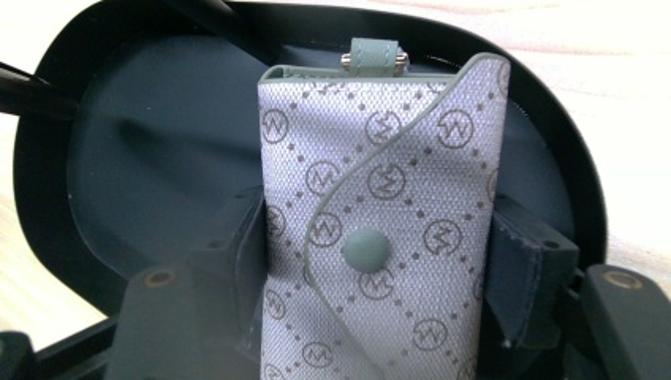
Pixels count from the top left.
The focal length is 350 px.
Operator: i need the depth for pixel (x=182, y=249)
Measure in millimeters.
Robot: Approximately 182 millimeters.
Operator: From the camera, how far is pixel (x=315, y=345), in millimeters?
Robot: 86 millimeters.
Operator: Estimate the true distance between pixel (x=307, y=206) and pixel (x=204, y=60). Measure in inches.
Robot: Somewhere around 5.6 inches.
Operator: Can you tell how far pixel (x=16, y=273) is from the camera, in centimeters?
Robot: Depth: 24.7 centimeters.
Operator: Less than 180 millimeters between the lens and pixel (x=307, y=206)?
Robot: Yes
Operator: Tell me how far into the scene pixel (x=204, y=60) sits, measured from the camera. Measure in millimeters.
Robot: Around 185 millimeters.
